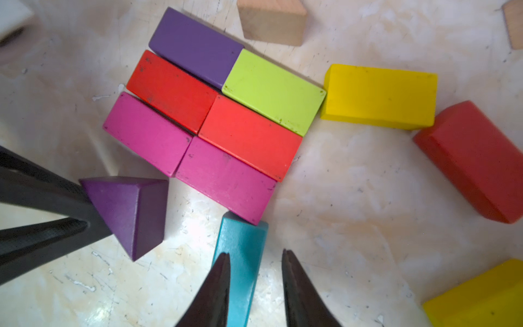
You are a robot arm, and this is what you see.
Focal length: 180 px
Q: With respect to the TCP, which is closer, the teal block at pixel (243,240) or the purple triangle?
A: The teal block
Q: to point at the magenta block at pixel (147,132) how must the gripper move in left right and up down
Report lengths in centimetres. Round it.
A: Left 7 cm / up 5 cm
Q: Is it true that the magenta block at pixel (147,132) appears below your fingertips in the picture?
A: Nope
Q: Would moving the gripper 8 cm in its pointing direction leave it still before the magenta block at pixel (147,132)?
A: Nope
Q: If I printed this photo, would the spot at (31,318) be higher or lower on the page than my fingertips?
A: Lower
